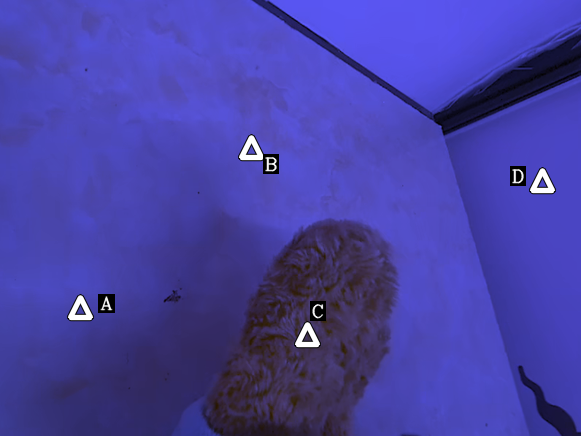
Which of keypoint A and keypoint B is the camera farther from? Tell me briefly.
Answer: Keypoint B is deeper.
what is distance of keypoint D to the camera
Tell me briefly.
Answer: About 802 mm from the camera.
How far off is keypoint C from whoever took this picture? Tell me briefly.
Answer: Maybe 238 mm.
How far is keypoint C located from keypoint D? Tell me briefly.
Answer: About 678 mm apart.
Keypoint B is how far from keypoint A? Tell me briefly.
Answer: Straight line: 209 mm.
